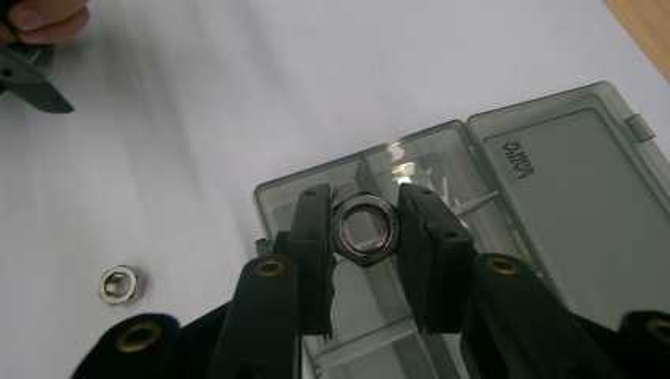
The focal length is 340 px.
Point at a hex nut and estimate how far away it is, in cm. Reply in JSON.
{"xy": [122, 286], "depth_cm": 20.5}
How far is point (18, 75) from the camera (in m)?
0.134
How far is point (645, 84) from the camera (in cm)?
26.8
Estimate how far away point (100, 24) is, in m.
0.264
